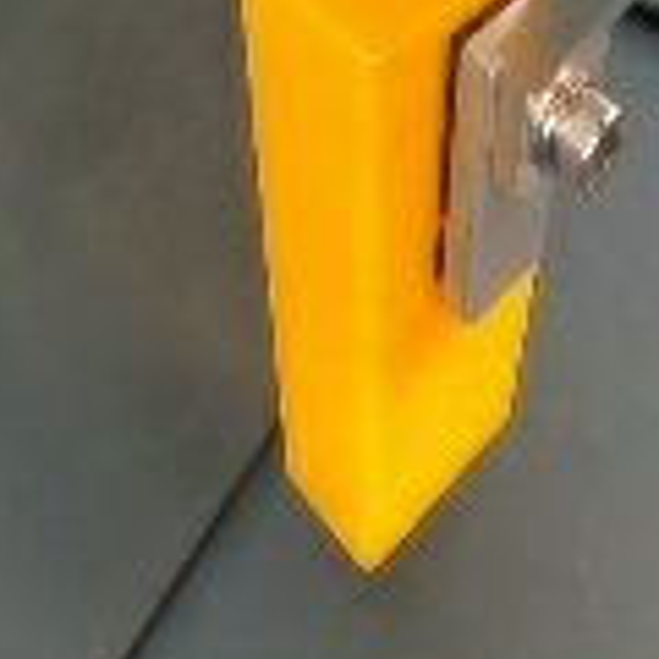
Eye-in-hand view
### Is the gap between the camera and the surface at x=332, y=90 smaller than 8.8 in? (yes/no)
yes

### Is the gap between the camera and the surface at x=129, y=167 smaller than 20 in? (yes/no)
yes

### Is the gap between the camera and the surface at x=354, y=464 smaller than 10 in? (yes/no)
yes

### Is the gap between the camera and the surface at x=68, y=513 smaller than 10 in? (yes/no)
yes

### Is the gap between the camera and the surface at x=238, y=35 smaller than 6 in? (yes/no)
no

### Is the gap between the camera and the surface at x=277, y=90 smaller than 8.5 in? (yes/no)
yes

